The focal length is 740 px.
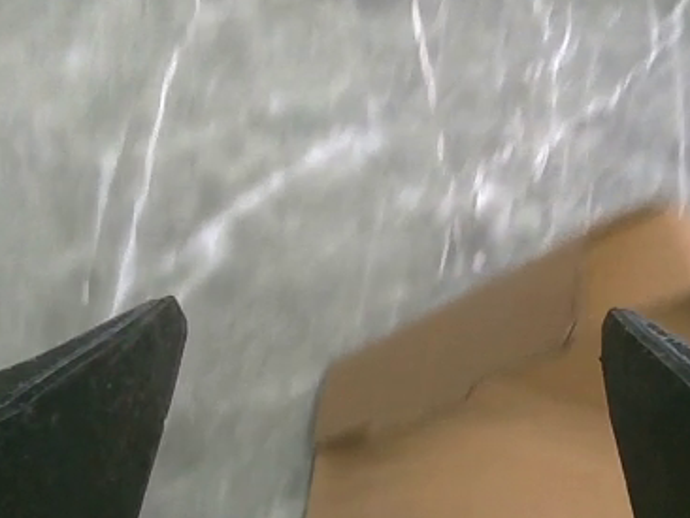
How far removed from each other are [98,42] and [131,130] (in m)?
0.035

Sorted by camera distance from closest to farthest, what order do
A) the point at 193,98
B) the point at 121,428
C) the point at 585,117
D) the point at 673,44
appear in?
the point at 121,428
the point at 193,98
the point at 585,117
the point at 673,44

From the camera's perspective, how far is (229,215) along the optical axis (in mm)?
276

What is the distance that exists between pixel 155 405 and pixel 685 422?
3.67 inches

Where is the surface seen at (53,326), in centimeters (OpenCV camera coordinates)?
(-8.9, 2.1, 23.7)

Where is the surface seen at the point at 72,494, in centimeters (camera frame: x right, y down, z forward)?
(-3.9, 3.4, 11.0)

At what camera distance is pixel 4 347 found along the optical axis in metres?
0.229

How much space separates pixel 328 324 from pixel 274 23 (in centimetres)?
13.0

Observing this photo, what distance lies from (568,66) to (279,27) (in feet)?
0.584

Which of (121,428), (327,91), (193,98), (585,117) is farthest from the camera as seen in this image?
(585,117)

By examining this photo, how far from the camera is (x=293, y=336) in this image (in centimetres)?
27.5

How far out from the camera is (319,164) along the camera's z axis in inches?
11.89

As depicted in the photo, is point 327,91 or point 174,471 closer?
point 174,471

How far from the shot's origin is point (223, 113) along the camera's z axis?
11.33 inches

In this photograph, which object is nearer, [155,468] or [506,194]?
[155,468]

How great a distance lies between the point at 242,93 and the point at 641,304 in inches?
7.07

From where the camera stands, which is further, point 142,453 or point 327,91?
point 327,91

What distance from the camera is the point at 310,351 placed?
27.6 centimetres

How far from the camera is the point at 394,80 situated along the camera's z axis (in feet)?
1.102

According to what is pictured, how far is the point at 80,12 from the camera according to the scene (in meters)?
0.271

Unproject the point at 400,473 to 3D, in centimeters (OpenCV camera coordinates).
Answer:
(2.1, 7.9, 27.4)

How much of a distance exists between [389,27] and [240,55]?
0.082 metres

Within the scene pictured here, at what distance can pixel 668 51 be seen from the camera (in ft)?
1.516
